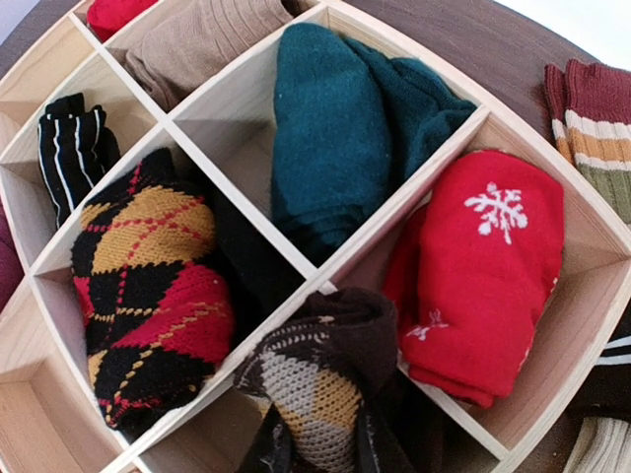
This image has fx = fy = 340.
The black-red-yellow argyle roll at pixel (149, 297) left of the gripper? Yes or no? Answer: Yes
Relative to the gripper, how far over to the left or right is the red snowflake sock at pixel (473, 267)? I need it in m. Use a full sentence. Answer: The left/right displacement of the red snowflake sock at pixel (473, 267) relative to the tool tip is 0.043 m to the right.
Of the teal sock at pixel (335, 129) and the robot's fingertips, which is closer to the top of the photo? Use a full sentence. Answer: The teal sock at pixel (335, 129) is nearer the top of the photo than the robot's fingertips.
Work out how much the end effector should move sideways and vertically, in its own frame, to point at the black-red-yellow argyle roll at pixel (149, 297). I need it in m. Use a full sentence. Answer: To center the black-red-yellow argyle roll at pixel (149, 297) on the tool axis, the gripper moves 0.055 m to the left and 0.031 m up.
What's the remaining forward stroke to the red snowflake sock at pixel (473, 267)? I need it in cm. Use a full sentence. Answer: The axial distance from the jaws to the red snowflake sock at pixel (473, 267) is 1.7 cm.
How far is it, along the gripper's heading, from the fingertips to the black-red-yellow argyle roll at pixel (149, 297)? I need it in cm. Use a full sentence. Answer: The approach depth from the fingertips to the black-red-yellow argyle roll at pixel (149, 297) is about 1.6 cm.
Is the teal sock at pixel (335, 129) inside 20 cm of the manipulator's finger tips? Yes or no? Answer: Yes
